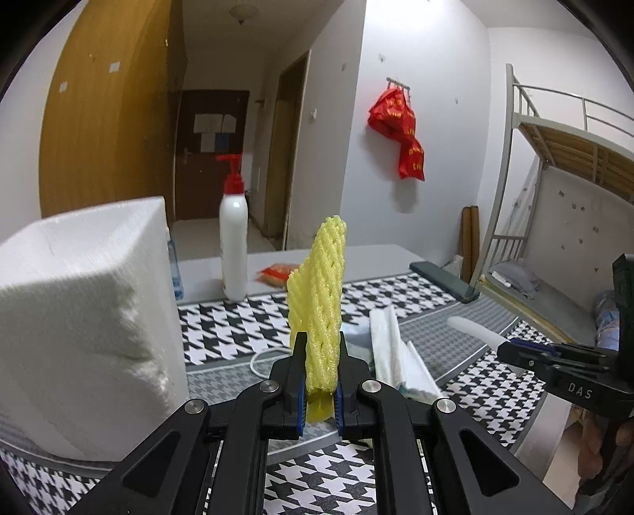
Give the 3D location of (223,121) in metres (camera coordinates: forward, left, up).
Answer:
(2.865, 1.409, 2.279)

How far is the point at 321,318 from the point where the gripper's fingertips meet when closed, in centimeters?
3.7

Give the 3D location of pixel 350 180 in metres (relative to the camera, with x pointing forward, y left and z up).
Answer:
(1.328, -0.179, 0.553)

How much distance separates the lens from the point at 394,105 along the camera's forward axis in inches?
43.83

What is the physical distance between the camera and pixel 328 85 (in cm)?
131.2

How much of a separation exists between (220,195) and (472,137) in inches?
133.47

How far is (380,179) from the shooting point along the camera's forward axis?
1405 mm

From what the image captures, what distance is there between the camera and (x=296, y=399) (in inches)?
2.89

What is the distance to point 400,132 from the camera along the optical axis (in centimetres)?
119.9

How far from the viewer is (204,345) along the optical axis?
24.9 centimetres

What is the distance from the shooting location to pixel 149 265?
11.7 cm

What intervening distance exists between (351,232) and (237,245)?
1.248 meters

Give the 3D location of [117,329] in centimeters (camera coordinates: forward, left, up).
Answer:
(7.2, 8.1, -2.2)

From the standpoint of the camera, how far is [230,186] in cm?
28.5

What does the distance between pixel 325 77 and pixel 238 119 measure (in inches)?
87.94

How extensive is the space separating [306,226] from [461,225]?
1.465 meters

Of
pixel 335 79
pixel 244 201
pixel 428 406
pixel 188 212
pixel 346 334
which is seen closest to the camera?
pixel 428 406

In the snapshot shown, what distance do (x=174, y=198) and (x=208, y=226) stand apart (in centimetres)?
78.5

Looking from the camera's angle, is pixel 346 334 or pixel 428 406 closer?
pixel 428 406

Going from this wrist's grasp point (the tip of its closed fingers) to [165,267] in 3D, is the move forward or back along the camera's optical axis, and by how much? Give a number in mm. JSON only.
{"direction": "forward", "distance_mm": 51}

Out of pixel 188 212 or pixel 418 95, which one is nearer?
pixel 418 95

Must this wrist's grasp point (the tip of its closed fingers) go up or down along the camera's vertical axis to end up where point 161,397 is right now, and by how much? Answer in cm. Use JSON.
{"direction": "down", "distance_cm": 2.9}

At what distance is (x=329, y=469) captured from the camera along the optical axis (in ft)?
0.471

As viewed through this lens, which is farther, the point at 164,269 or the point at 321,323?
the point at 164,269

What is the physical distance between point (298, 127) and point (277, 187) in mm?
947

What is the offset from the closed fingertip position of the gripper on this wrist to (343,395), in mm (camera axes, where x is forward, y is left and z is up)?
(-56, -8, -5)

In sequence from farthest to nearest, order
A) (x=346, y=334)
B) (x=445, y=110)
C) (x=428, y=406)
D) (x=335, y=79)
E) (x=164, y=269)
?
1. (x=445, y=110)
2. (x=335, y=79)
3. (x=346, y=334)
4. (x=164, y=269)
5. (x=428, y=406)
